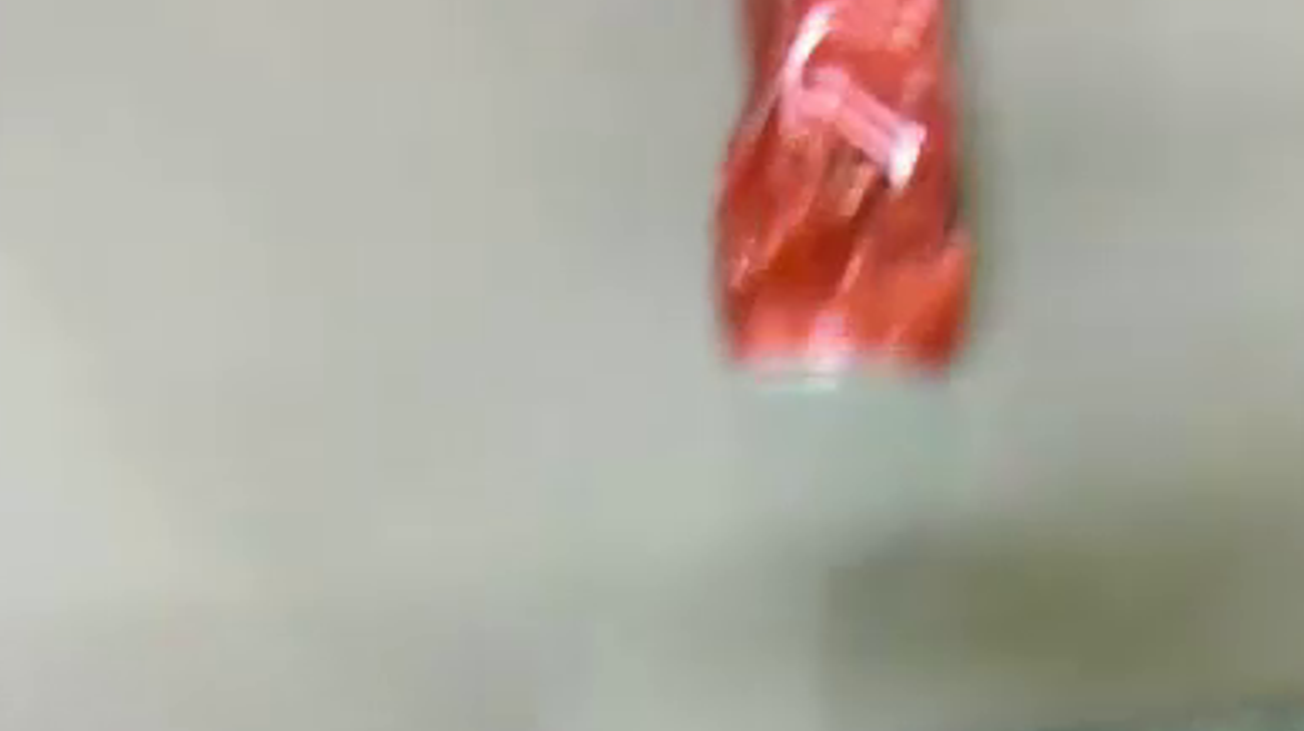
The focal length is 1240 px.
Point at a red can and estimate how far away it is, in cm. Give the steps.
Location: (844, 234)
Edges: (749, 80), (955, 80)
Apparent span = 955 − 749 = 206 px
Actual span ≈ 4.2 cm
Depth = focal length × actual span / apparent span = 1240 × 4.2 / 206 = 25.3 cm
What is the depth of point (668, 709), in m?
0.31
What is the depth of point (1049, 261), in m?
0.27
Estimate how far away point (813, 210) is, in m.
0.24
